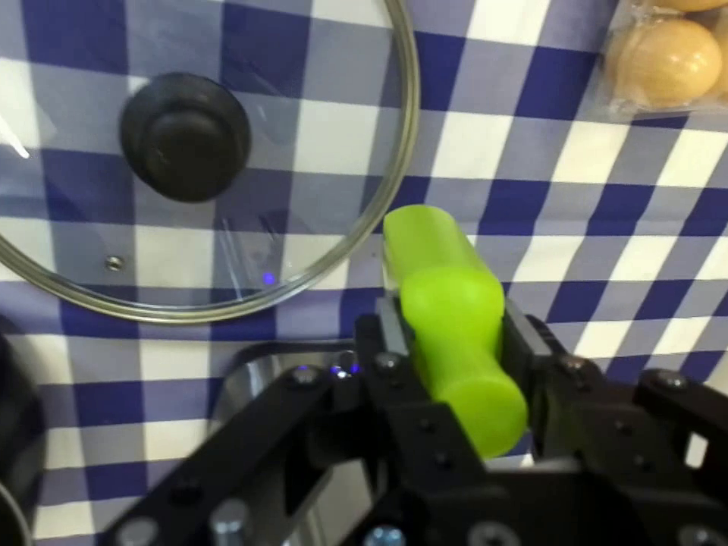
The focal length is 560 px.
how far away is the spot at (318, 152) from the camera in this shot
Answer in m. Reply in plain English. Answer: The depth of the spot at (318, 152) is 0.316 m.
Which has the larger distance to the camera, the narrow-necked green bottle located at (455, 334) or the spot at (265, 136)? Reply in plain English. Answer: Of the narrow-necked green bottle located at (455, 334) and the spot at (265, 136), the more remote from the camera is the spot at (265, 136).
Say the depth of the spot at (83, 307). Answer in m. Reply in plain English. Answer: From where the picture was taken, the spot at (83, 307) is about 0.323 m away.
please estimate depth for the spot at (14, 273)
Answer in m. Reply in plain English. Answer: From the lens, the spot at (14, 273) is about 0.308 m away.
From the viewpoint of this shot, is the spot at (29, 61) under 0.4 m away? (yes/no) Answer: yes
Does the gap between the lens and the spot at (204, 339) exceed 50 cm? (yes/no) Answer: no
